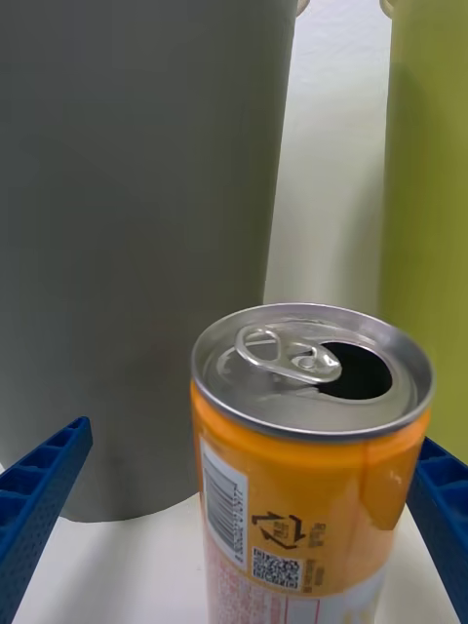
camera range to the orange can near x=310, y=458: 6.5 centimeters
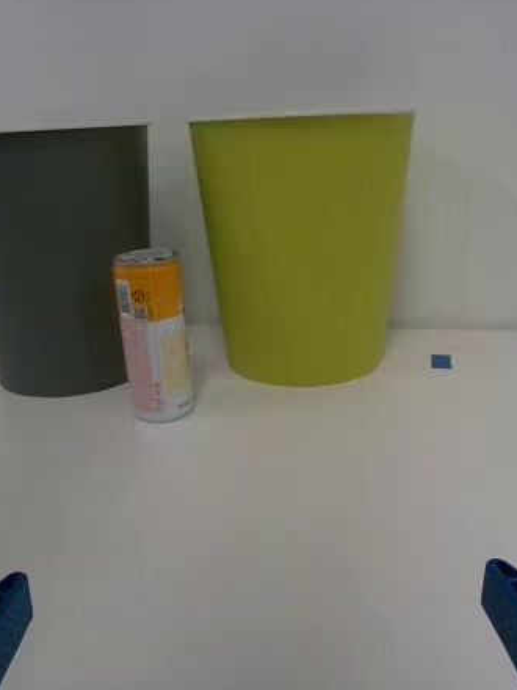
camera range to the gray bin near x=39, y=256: 51.6 centimeters
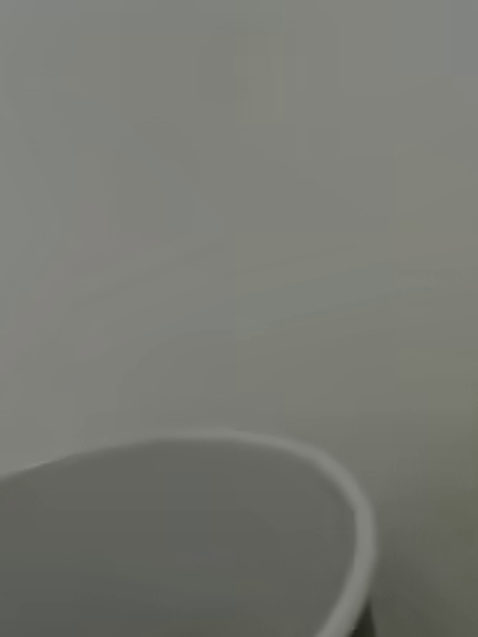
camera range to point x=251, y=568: 35.0 centimeters
